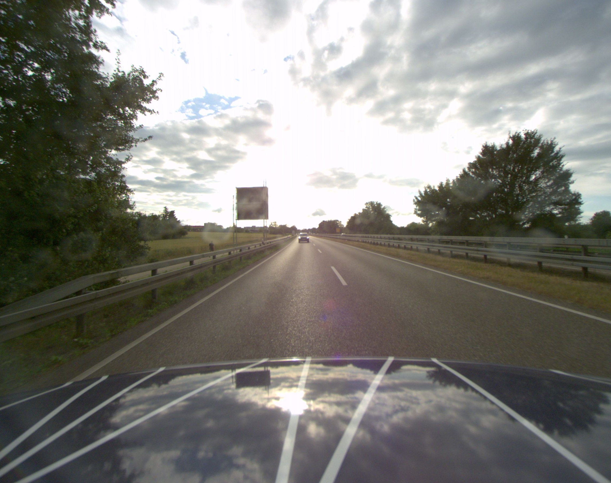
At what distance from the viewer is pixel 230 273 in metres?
10.5

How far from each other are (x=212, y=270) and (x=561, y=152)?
100 feet

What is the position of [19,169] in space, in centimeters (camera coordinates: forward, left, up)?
(517, 601, 151)

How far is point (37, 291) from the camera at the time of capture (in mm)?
5383

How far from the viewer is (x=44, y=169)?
5.62 m

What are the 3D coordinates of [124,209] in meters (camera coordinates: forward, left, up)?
(8.24, 6.07, 1.08)

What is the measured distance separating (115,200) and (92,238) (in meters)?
1.65

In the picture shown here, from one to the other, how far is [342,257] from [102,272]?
11.7 m

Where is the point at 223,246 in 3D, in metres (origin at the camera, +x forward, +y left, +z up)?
(39.29, 13.20, -0.80)

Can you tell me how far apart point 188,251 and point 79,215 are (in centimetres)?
2274

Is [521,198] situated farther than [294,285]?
Yes

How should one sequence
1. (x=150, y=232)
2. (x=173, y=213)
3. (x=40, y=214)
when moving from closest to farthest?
(x=40, y=214) → (x=150, y=232) → (x=173, y=213)

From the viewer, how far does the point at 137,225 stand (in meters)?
8.77

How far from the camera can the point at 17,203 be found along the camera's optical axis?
16.1ft

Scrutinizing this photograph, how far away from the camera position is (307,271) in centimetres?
1062

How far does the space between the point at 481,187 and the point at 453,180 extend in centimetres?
1193

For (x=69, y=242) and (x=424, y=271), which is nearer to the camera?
(x=69, y=242)

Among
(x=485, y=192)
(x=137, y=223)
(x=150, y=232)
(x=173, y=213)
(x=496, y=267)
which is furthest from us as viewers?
(x=173, y=213)

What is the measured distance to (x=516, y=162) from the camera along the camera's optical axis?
2253 cm

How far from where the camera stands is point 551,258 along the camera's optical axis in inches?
304

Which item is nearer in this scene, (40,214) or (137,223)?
(40,214)

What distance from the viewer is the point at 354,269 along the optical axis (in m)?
10.5

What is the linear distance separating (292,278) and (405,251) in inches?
484
